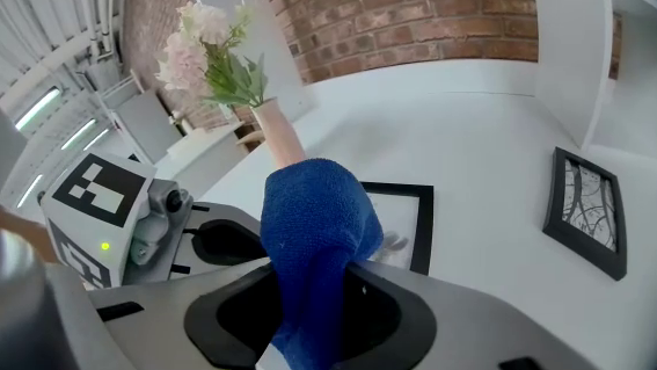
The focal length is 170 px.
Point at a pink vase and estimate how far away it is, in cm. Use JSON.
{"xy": [284, 144], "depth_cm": 28.8}
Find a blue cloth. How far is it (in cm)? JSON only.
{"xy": [320, 222], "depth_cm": 8.9}
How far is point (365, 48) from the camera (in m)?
0.46
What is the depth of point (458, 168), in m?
0.19
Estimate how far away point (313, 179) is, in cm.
10.4
